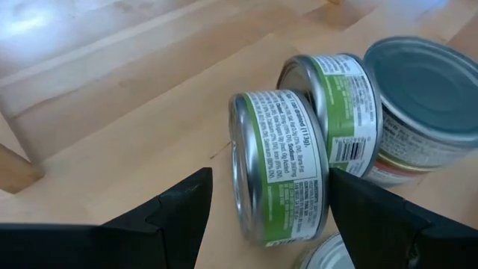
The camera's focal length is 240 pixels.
Operator: Suppose the lid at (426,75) gets flicked horizontally so it crosses the whole picture before leaving. Does it go left or right?
Robot: left
Operator: Assuming x increases rightward, does the lid have a smaller x-coordinate than the image's centre pixel?
Robot: no
